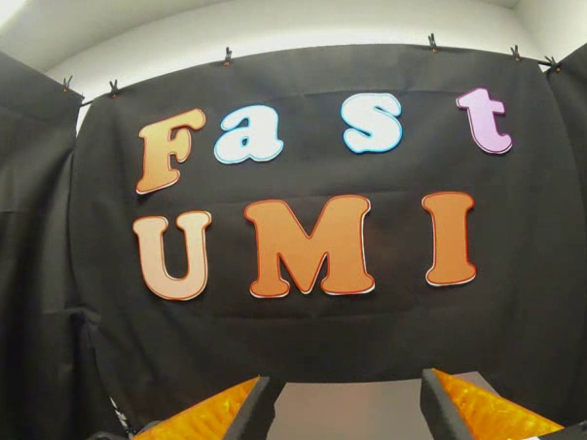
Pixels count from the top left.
deeper object, point (560, 321) vs point (481, 63):
point (481, 63)
deeper object, point (184, 329) vs point (366, 375):
point (184, 329)
point (254, 308) distance from viewpoint:
93.6 cm
distance from point (515, 66) to point (366, 375):
147.2 cm
distance from camera to point (271, 73):
106.2 cm
measured depth of point (515, 66):
89.2 cm
